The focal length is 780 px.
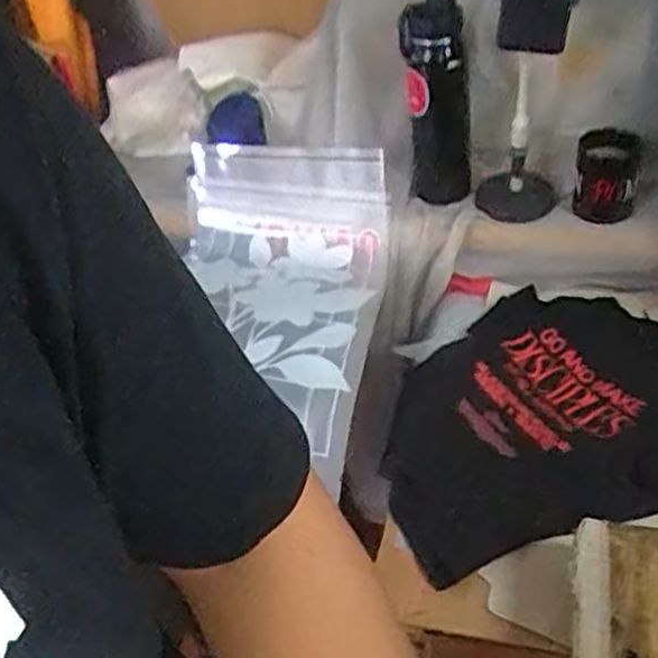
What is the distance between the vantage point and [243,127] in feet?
4.130

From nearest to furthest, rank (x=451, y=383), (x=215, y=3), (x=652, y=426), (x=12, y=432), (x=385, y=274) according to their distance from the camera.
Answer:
(x=12, y=432) < (x=652, y=426) < (x=451, y=383) < (x=385, y=274) < (x=215, y=3)

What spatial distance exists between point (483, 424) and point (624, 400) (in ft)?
0.561

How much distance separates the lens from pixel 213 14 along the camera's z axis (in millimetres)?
1474

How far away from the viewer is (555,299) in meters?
1.128

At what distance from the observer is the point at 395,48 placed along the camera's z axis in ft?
3.440

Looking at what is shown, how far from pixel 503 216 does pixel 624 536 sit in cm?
56.8

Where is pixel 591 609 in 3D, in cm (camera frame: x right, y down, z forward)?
(22.3, 23.8, 63.9)

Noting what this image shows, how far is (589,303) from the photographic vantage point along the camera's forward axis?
1098mm

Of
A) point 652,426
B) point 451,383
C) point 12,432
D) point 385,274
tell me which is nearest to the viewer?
point 12,432

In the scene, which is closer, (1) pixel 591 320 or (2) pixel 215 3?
(1) pixel 591 320

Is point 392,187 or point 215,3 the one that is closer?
point 392,187

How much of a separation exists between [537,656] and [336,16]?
927mm

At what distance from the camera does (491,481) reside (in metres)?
0.903

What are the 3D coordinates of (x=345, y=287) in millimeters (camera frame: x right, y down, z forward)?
(24, -56, 1062)

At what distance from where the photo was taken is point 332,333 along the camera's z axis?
1.007m

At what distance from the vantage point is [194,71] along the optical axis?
131.4 cm

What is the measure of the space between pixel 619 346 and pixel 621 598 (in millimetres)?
488

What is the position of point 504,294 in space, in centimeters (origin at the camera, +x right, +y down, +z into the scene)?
(26.9, -5.3, 117.6)

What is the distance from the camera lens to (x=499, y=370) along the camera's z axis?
3.206ft

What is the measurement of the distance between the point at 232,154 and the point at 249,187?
0.218 feet

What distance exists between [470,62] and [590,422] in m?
0.500
